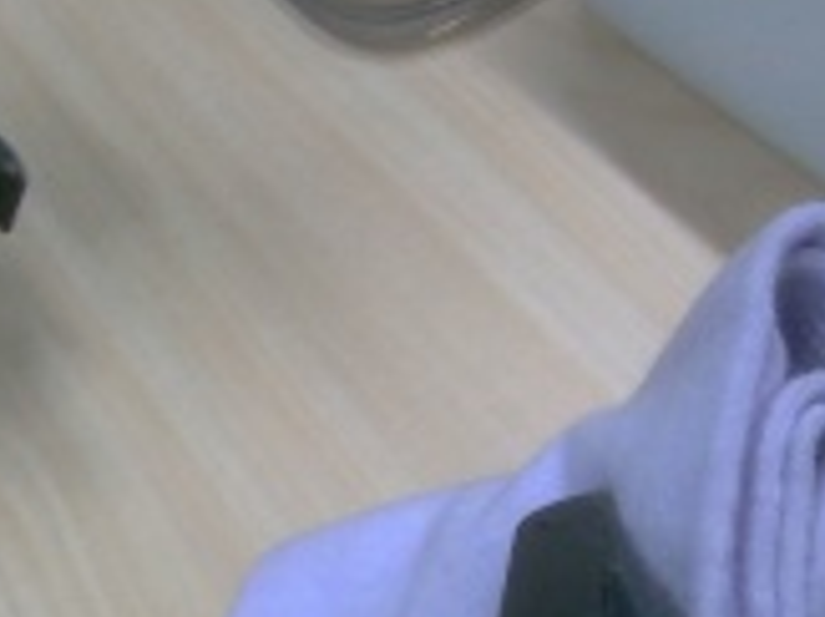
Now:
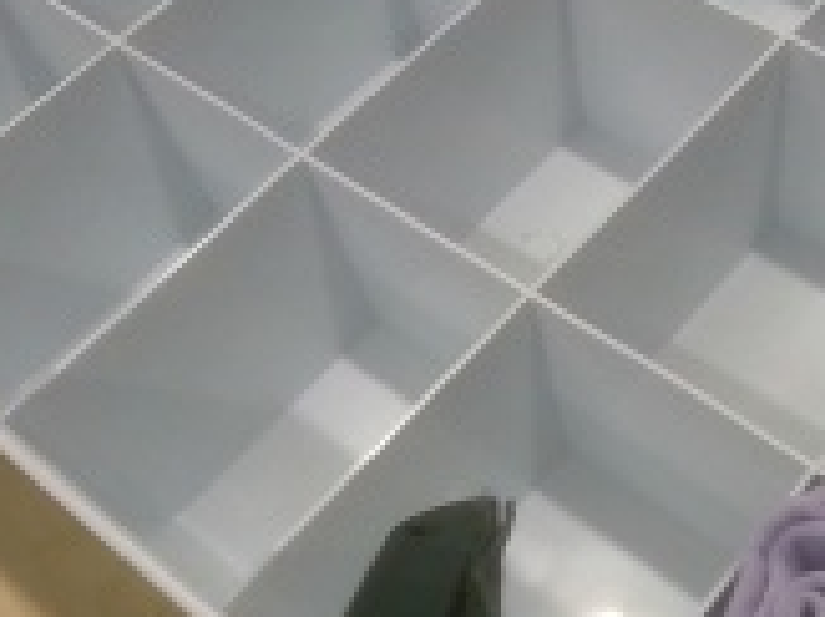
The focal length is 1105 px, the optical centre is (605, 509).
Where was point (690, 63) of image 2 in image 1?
out of view
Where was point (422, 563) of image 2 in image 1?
on the gripper
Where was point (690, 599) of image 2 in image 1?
out of view
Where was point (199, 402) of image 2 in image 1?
out of view
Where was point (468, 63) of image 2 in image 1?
out of view
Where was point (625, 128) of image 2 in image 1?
out of view
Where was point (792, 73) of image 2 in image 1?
out of view
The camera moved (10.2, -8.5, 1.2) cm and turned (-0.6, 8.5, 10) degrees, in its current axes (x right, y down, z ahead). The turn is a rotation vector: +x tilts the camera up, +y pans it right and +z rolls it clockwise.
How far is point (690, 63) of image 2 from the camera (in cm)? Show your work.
In image 1: out of view, so can't triangulate
Depth: about 24.6 cm
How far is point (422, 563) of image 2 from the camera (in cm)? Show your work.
In image 1: it moves with the camera, so can't triangulate
Depth: about 9.0 cm
